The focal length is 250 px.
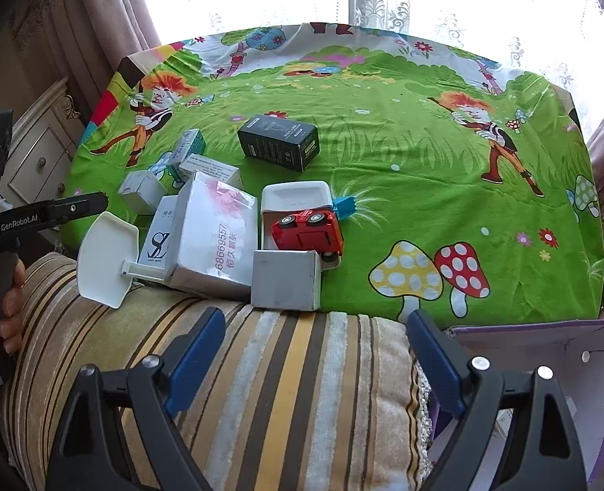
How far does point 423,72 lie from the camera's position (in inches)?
15.71

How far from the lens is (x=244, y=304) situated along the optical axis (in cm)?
18.2

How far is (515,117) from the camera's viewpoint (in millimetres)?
297

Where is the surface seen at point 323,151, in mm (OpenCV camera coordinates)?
(25, -110, 283)

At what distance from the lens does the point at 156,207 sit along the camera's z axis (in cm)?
25.8

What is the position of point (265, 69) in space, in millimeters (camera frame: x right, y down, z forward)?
(-86, -379, 450)

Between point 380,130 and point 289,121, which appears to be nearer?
point 289,121

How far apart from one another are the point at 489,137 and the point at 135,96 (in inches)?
25.30

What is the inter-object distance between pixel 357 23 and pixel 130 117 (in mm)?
585

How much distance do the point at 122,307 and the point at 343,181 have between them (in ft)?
0.78

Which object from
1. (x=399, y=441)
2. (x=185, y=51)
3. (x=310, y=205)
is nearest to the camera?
(x=399, y=441)

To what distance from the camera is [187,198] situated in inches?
6.95

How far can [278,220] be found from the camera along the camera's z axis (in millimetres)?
198

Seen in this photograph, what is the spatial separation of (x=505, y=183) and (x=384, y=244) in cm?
20.1

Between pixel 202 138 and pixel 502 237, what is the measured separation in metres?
0.38

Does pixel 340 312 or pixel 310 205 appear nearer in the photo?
pixel 340 312

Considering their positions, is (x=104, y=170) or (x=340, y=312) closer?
(x=340, y=312)

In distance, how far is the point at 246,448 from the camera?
0.286ft

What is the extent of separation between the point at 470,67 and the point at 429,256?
53.6cm

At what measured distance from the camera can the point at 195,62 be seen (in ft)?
1.48

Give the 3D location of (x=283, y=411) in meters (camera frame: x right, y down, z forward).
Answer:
(-0.010, 0.081, 0.105)

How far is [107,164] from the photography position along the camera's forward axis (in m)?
0.31

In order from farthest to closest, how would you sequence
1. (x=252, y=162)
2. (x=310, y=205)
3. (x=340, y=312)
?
(x=252, y=162), (x=310, y=205), (x=340, y=312)
